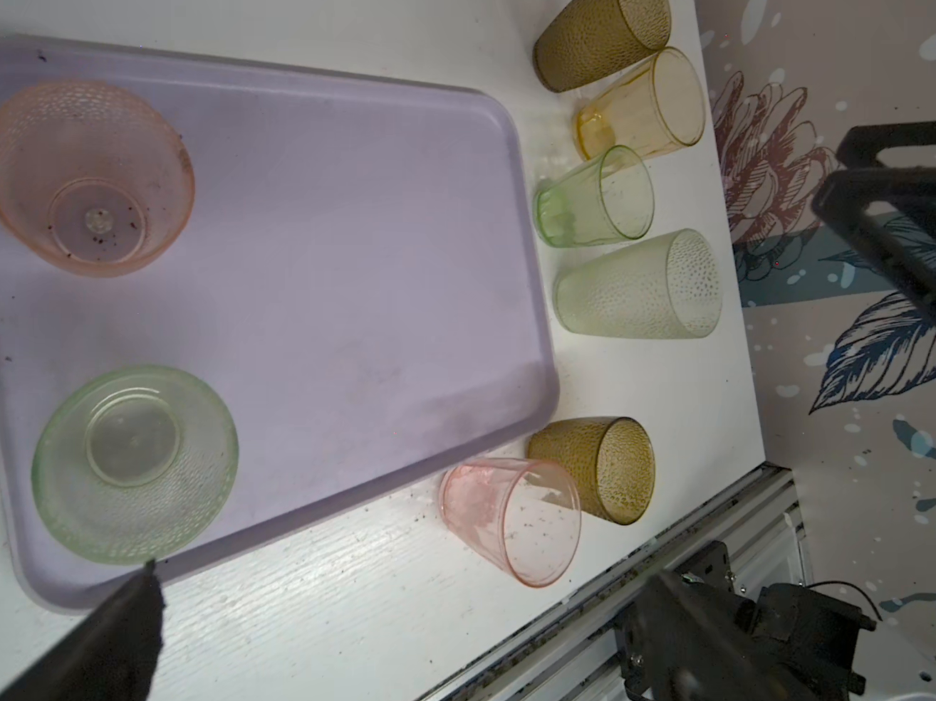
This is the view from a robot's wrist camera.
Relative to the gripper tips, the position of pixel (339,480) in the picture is higher.
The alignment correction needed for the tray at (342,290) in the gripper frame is 35 millimetres left and 44 millimetres down.
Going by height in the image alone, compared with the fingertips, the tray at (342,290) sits higher.
